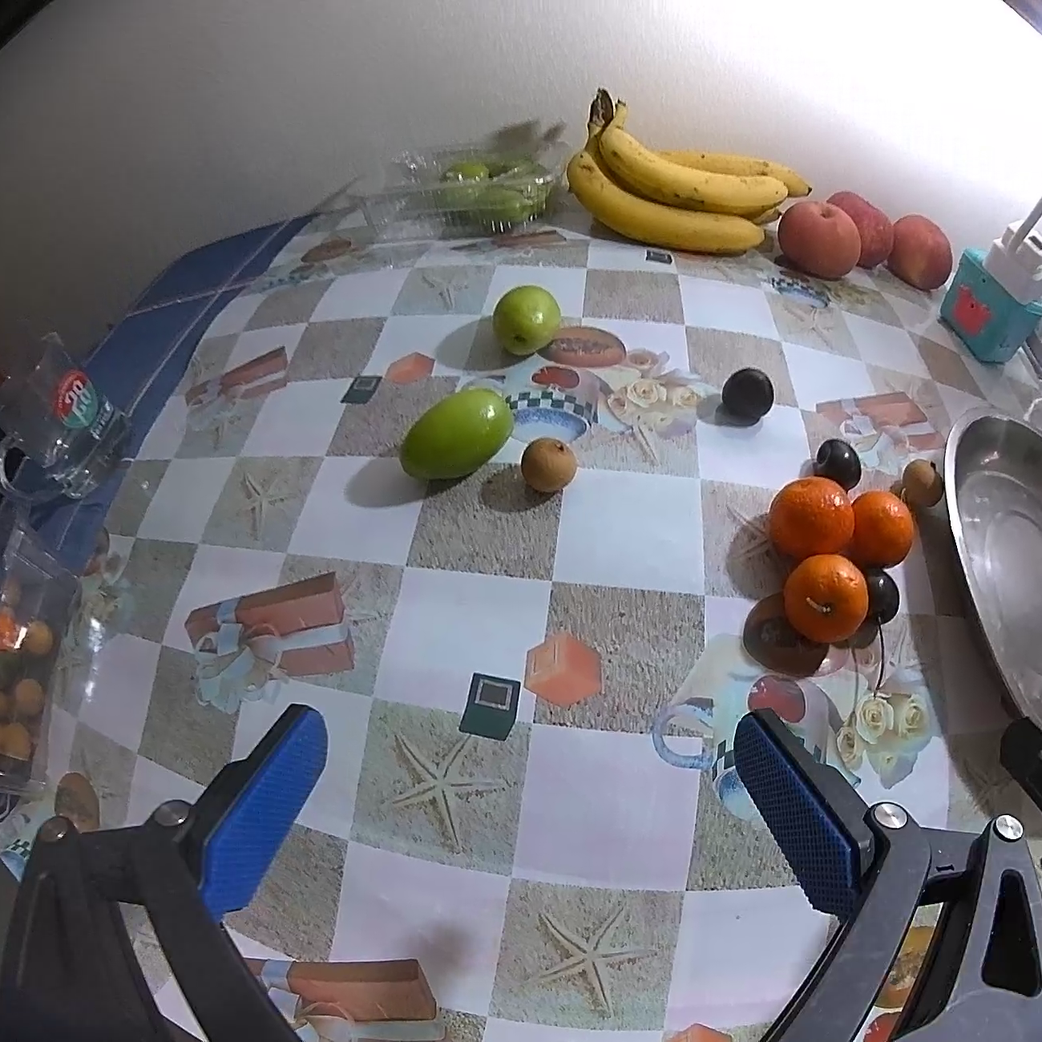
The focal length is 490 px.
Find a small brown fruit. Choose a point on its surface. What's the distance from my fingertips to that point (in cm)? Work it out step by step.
Where the fingertips would meet: at (525, 693), depth ≈ 13.1 cm
Small brown fruit: at (547, 461), depth ≈ 21.5 cm
Forward = object depth - fingertip depth = 21.5 - 13.1 = 8.4 cm
Right of the fingertips ≈ 0.9 cm
Down from the fingertips ≈ -8.1 cm
Distance = √(forward² + right² + down²) = √(8.4² + 0.9² + (-8.1)²) = 11.7 cm
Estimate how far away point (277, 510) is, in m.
0.242
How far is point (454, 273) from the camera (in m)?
0.322
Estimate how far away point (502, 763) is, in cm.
17.8
